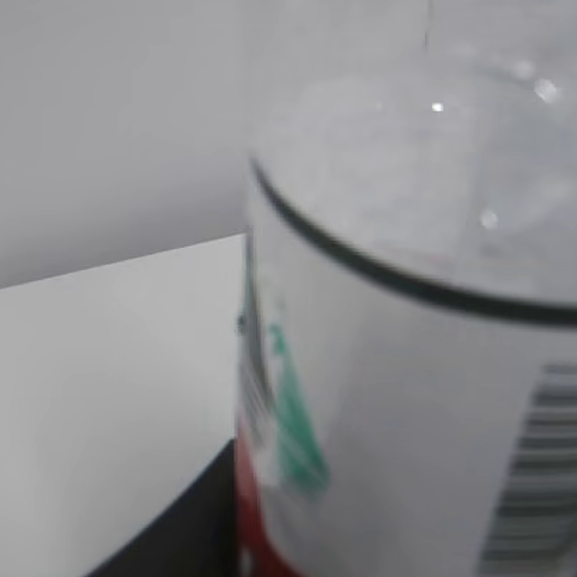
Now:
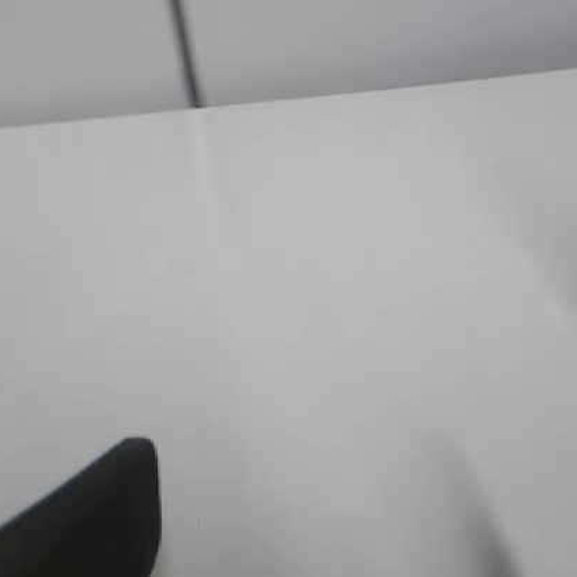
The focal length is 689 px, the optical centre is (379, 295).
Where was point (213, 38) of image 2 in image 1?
out of view
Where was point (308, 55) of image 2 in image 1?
out of view
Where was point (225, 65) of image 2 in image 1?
out of view
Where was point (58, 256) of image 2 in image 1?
out of view
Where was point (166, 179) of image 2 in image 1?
out of view
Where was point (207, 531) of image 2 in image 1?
out of view
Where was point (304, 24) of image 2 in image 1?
out of view
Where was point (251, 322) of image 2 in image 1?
out of view
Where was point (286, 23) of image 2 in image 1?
out of view
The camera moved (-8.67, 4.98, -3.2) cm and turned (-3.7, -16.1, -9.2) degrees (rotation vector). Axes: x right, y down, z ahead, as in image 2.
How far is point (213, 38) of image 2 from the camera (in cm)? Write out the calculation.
Match in image 1: out of view, so can't triangulate
Depth ≈ 45.1 cm
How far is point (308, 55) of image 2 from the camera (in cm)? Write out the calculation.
Match in image 1: out of view, so can't triangulate
Depth ≈ 47.9 cm
